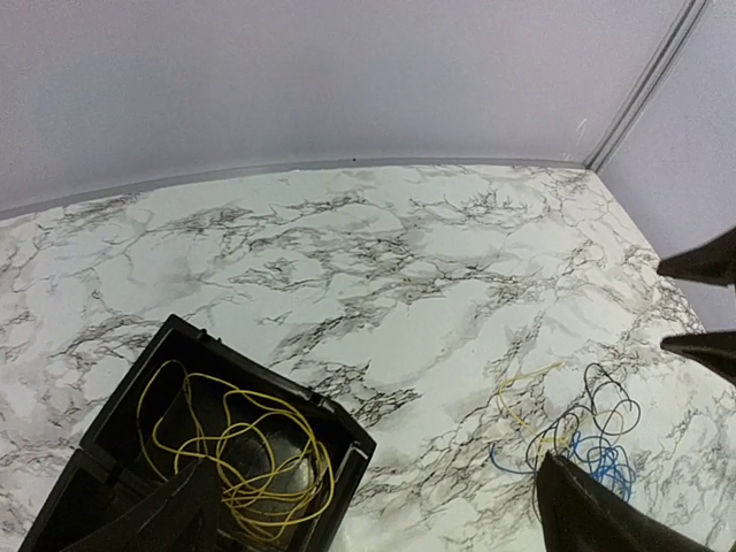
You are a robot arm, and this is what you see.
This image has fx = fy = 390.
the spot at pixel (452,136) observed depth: 0.570 meters
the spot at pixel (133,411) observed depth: 0.232 meters
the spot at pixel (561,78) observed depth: 0.523 meters
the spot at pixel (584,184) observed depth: 0.654 meters
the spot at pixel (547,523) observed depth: 0.083 meters
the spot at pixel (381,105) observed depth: 0.483 meters
